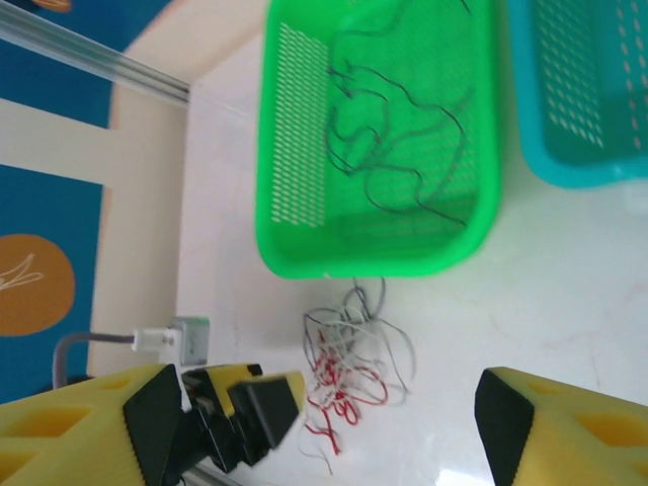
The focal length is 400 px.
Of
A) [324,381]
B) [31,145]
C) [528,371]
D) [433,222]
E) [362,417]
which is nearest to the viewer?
[528,371]

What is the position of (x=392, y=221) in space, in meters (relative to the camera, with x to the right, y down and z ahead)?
(0.076, -0.023, 0.429)

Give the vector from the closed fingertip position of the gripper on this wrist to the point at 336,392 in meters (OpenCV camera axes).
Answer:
(0.015, 0.138, 0.363)

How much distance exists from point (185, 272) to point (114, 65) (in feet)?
1.374

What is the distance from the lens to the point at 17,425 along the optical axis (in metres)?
0.066

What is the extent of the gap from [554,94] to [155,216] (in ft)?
2.384

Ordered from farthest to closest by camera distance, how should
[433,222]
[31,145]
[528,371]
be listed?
[31,145], [433,222], [528,371]

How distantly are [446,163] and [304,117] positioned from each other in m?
0.184

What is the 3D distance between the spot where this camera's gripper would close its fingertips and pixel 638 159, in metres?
0.214

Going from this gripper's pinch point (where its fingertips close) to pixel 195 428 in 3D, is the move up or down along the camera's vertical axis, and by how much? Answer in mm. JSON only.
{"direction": "down", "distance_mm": 122}

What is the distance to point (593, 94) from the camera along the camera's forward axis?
29.7 centimetres

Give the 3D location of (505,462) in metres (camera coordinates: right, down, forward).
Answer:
(0.038, 0.045, 0.080)

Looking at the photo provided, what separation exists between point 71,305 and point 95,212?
0.169 meters

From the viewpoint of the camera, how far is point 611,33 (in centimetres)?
30.5

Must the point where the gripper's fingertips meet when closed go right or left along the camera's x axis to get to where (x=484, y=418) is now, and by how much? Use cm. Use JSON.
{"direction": "right", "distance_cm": 3.6}

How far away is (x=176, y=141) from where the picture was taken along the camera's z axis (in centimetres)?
84.9

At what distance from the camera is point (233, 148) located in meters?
0.675

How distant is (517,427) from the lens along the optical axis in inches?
2.98

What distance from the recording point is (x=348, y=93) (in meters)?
0.493

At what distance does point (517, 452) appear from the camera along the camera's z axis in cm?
7.6

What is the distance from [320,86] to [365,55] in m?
0.065

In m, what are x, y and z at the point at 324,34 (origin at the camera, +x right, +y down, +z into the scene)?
(0.003, -0.265, 0.505)

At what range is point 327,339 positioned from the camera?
478mm

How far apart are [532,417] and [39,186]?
788 mm

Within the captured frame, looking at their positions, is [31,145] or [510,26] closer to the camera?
[510,26]

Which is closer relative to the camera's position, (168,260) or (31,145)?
(31,145)

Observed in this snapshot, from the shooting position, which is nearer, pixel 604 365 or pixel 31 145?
pixel 604 365
